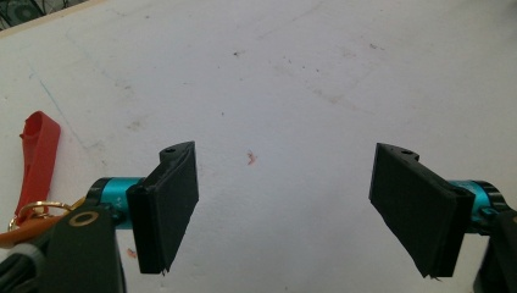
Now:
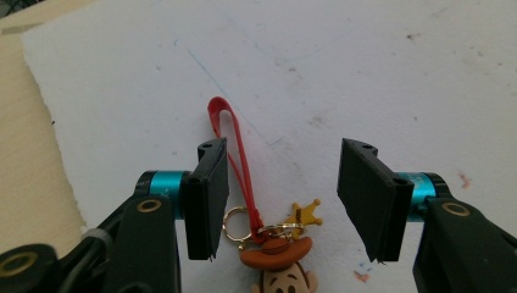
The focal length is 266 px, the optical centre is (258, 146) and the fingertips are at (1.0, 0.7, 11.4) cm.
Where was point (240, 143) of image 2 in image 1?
[57, 150]
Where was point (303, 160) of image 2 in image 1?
[111, 158]
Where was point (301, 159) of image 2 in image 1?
[111, 157]
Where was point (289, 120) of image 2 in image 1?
[111, 126]
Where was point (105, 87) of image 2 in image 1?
out of view
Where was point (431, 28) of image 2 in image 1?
[254, 47]
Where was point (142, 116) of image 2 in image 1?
out of view
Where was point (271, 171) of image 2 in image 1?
[79, 170]
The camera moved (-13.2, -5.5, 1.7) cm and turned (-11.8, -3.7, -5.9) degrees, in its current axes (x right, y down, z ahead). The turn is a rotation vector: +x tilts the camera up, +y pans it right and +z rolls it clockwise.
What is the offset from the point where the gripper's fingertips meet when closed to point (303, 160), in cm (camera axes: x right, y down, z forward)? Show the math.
In image 1: (111, 158)
Lens distortion: small
Corrected for the turn = (111, 158) rotated by (11.8, 3.7, 5.9) degrees = (133, 89)
Parallax in x = 133 - 303 = -170 px
Pixels from centre = 133 - 258 = -125 px
Depth = (focal length * move right - pixels from centre * move ahead) / parallax = (266 * (-13.2) - (-125) * 1.7) / (-170) = (-3511.2 - (-212.5)) / (-170) = -3298.7 / (-170) = 19.4 cm
Right of the camera = (x - centre x) * depth / focal length = (303 - 258) * 19.4 / 266 = 3.3 cm
Down from the camera = (y - centre y) * depth / focal length = (160 - 146) * 19.4 / 266 = 1.0 cm
From the fingertips = (right, down, depth) - fingertips = (3.3, 1.0, 19.4) - (1.0, 0.7, 11.4) = (2.3, 0.3, 8.0) cm
Between the fingers? no
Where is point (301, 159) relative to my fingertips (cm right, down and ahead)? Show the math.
In image 1: (111, 157)
Lens distortion: small
Corrected for the turn = (111, 157) rotated by (11.8, 3.7, 5.9) degrees = (133, 88)
Parallax in x = 133 - 301 = -168 px
Pixels from centre = 133 - 258 = -125 px
Depth = (focal length * move right - pixels from centre * move ahead) / parallax = (266 * (-13.2) - (-125) * 1.7) / (-168) = (-3511.2 - (-212.5)) / (-168) = -3298.7 / (-168) = 19.6 cm
Right of the camera = (x - centre x) * depth / focal length = (301 - 258) * 19.6 / 266 = 3.2 cm
Down from the camera = (y - centre y) * depth / focal length = (159 - 146) * 19.6 / 266 = 1.0 cm
From the fingertips = (right, down, depth) - fingertips = (3.2, 1.0, 19.6) - (1.0, 0.7, 11.4) = (2.2, 0.3, 8.2) cm
Between the fingers? no
